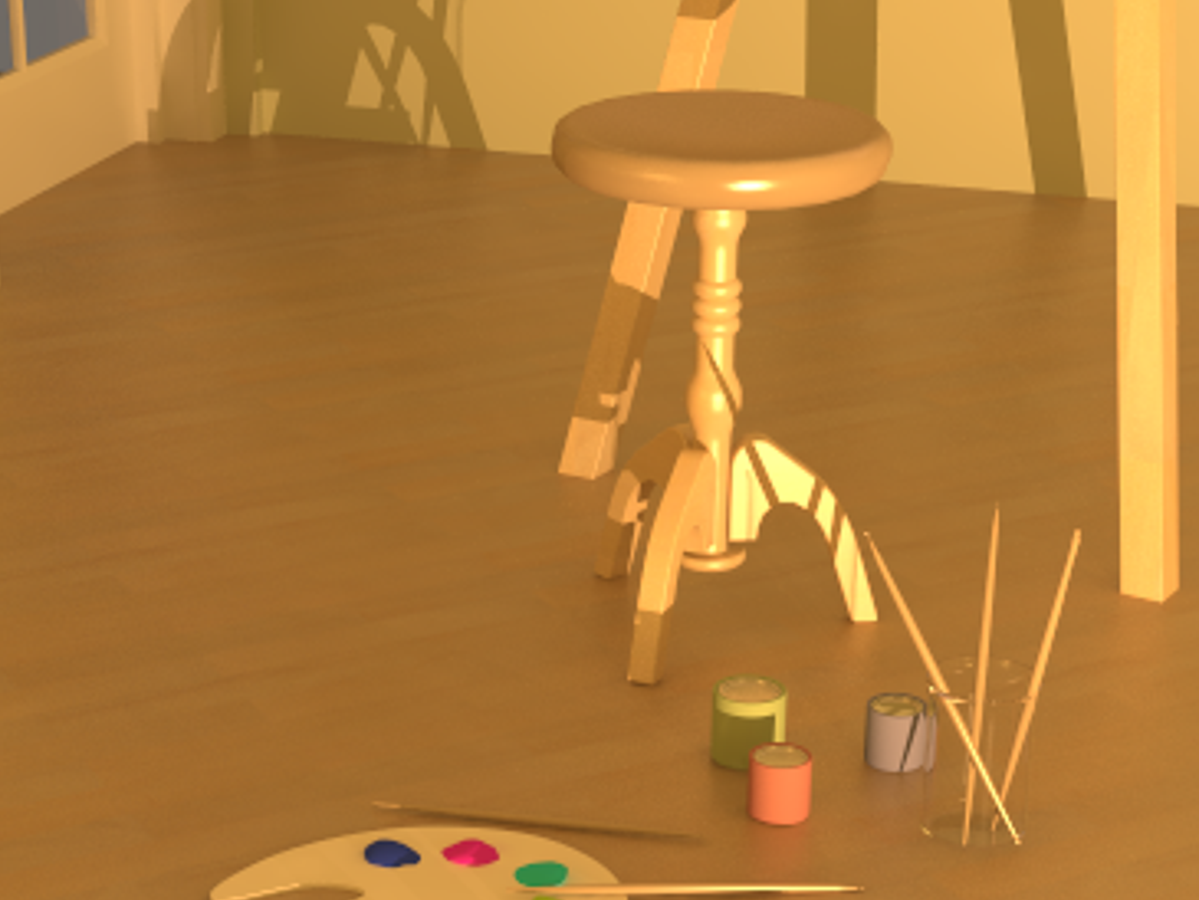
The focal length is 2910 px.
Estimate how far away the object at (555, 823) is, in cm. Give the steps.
Opposite edges: (375, 808), (698, 838)
True size: about 30.6 cm
Size in pixels = sqrt((698 - 375)^2 + (838 - 808)^2) = 324 px
Depth = focal length * true size / size in pixels = 2910 * 30.6 / 324 = 274.8 cm
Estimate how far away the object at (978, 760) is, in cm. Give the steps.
Opposite edges: (978, 668), (1023, 845)
True size: about 16.9 cm
Size in pixels = sqrt((1023 - 978)^2 + (845 - 668)^2) = 183 px
Depth = focal length * true size / size in pixels = 2910 * 16.9 / 183 = 268.7 cm
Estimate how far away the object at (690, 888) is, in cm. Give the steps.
Opposite edges: (563, 888), (856, 888)
True size: about 26.3 cm
Size in pixels = 856 - 563 = 293 px
Depth = focal length * true size / size in pixels = 2910 * 26.3 / 293 = 261.2 cm
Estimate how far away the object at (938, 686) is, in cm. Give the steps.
Opposite edges: (862, 529), (1009, 843)
True size: about 32.0 cm
Size in pixels = sqrt((1009 - 862)^2 + (843 - 529)^2) = 347 px
Depth = focal length * true size / size in pixels = 2910 * 32.0 / 347 = 268.4 cm
